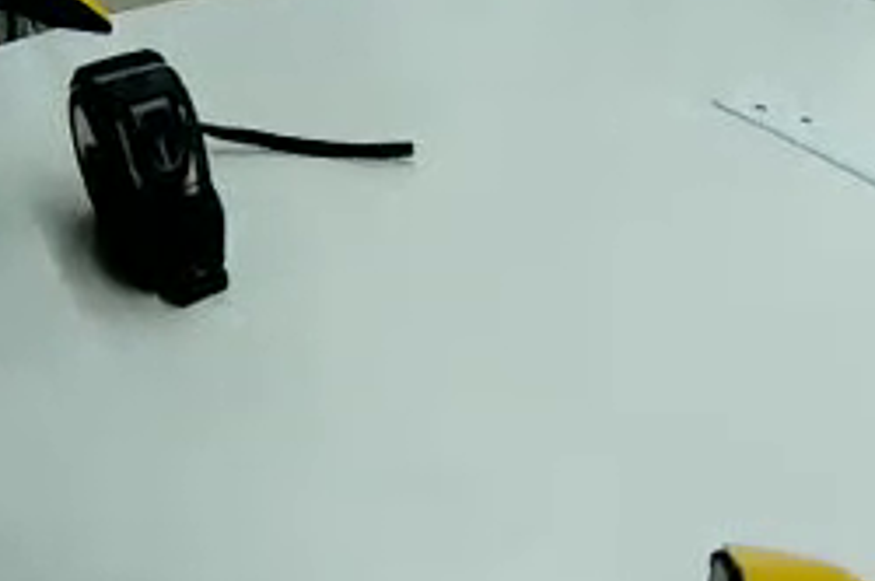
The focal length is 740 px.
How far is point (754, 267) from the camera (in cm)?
31.1
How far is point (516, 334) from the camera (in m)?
0.28
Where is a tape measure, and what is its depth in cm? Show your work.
Location: (145, 173)
Endpoints: (120, 54), (176, 303)
Size in the image = sqrt((176 - 120)**2 + (303 - 54)**2) = 255 px
Actual size ~ 10.8 cm
Distance = focal length * actual size / size in the image = 740 * 10.8 / 255 = 31.3 cm
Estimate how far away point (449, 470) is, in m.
0.23
